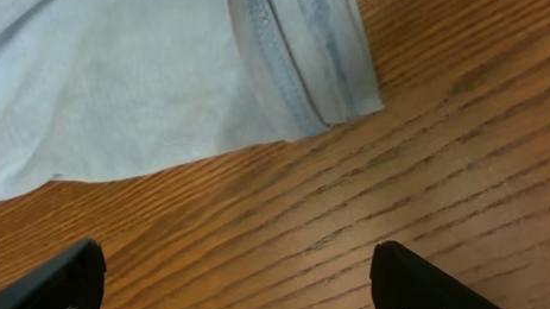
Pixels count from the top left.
Operator: Would moving the gripper 0.06 meters in its pointing direction leave it still before the cloth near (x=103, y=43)?
A. No
B. Yes
Robot: B
Operator: Does the end effector have to travel left to line up with the cloth?
A. Yes
B. No
Robot: A
Operator: How should the TCP move vertically in its camera image, up or down, to point straight at the cloth?
A. down
B. up
Robot: B
